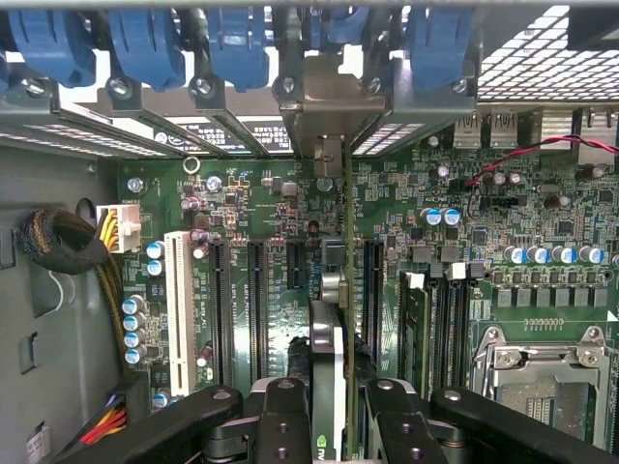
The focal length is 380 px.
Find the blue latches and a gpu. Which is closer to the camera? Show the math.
Blue latches: pixel (145, 43), depth ≈ 7.5 cm
Gpu: pixel (329, 338), depth ≈ 13.5 cm
Depths: 7.5 < 13.5
Closer: blue latches
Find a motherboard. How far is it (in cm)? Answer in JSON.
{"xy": [543, 194], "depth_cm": 20.1}
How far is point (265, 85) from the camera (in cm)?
8.7
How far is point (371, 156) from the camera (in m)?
0.192
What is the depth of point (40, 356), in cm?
15.4
